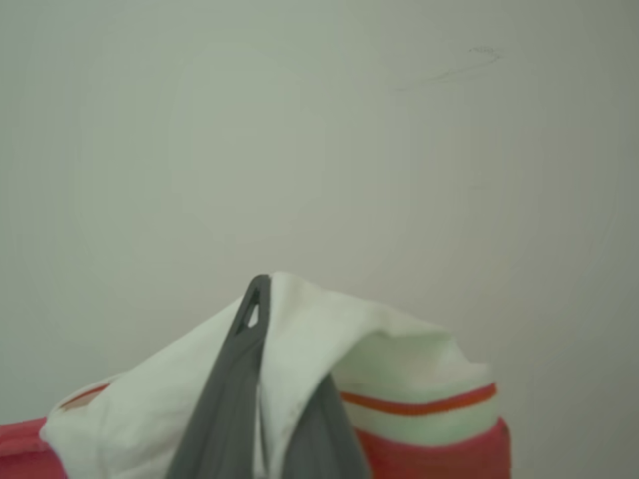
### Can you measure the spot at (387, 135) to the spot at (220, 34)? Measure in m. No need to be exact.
Approx. 0.20 m

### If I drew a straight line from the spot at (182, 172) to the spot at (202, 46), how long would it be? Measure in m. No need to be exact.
Approx. 0.13 m

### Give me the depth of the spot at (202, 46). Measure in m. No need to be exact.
Approx. 0.35 m

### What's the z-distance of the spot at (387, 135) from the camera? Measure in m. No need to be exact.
Approx. 0.34 m

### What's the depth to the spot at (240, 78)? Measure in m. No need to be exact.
Approx. 0.34 m

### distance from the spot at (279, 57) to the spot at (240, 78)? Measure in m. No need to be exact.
Approx. 0.04 m

